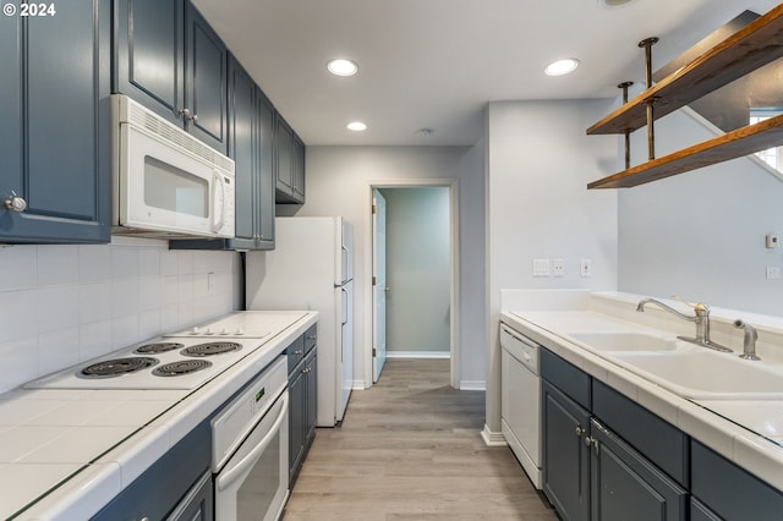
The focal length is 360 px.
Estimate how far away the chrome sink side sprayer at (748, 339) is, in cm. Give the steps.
Opposite edges: (742, 320), (750, 360)
Actual size ≈ 15.2 cm
Size in pixels = √((750 - 742)² + (360 - 320)²) = 41 px
Depth = focal length · actual size / size in pixels = 360 · 15.2 / 41 = 133.5 cm
